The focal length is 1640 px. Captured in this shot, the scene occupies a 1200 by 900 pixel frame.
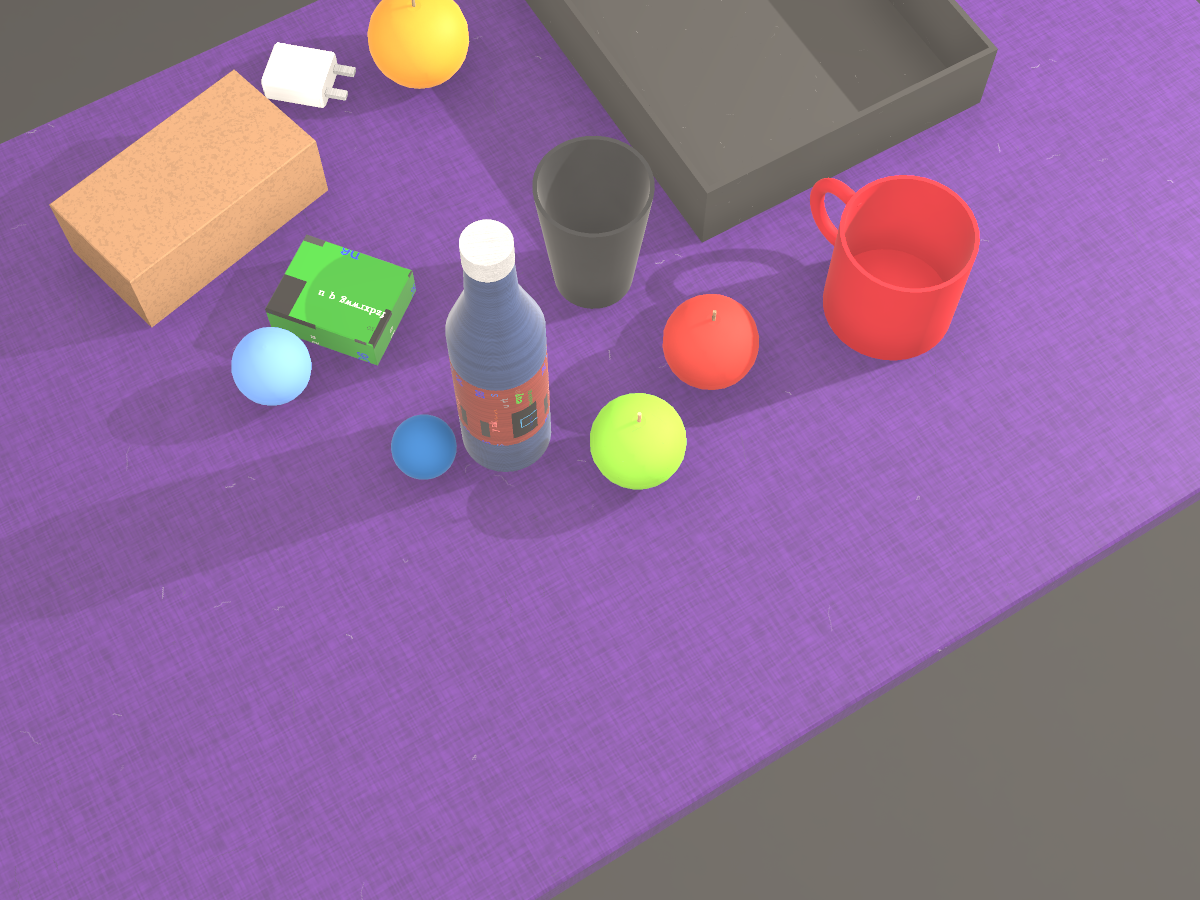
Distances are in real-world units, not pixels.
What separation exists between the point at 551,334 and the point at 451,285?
81 mm

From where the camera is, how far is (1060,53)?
4.073 feet

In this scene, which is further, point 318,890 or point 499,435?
point 499,435

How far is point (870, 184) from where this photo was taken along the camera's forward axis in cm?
108.1

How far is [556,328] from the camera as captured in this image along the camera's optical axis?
3.724 ft

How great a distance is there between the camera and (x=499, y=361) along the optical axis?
957 mm

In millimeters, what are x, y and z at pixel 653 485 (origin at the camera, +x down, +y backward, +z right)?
(23, -1057, 35)

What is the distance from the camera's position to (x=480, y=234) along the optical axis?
35.21 inches

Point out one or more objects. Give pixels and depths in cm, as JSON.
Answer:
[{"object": "mug", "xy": [896, 251], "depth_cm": 115.9}, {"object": "bottle", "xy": [498, 355], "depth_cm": 95.4}]

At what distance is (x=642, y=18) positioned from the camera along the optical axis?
1.251 metres

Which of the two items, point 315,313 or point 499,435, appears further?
point 315,313

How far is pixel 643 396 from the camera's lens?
3.458 feet

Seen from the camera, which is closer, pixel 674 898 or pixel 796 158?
pixel 796 158

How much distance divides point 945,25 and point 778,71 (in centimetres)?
12.6

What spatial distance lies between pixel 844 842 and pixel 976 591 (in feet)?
2.679

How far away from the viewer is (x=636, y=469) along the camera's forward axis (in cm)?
103.9

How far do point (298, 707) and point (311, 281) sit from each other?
294 mm

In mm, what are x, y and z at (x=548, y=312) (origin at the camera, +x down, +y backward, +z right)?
(-96, -1141, -36)
